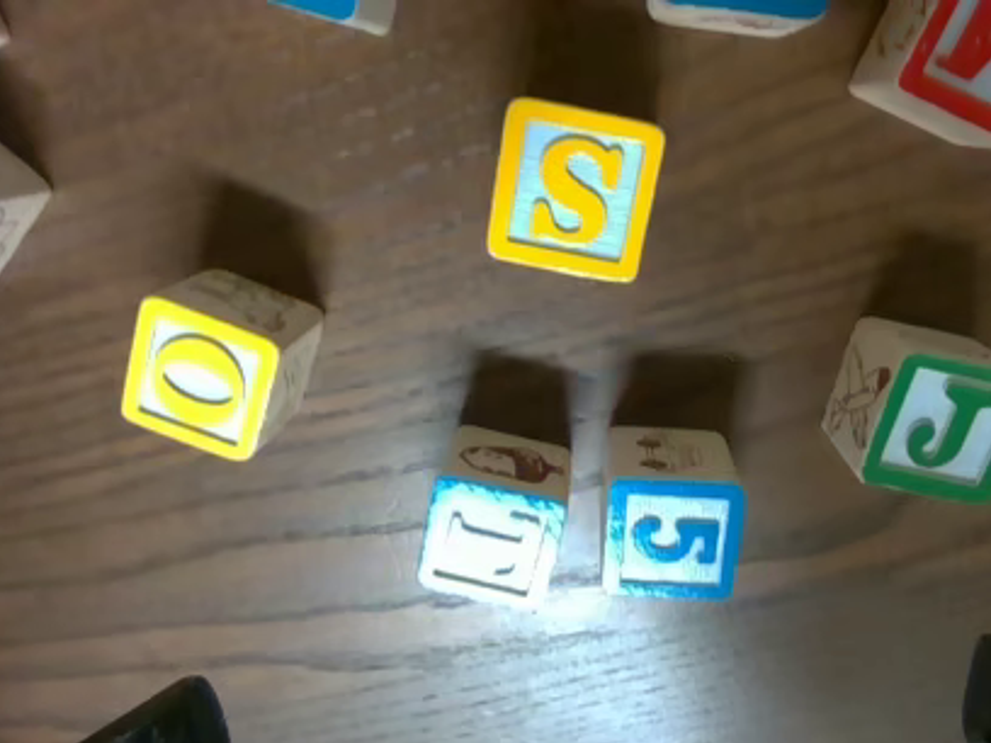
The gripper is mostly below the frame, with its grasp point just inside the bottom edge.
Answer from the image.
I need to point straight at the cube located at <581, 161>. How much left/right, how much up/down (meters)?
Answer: 0.002 to the right, 0.056 up
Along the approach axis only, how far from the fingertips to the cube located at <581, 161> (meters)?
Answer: 0.083
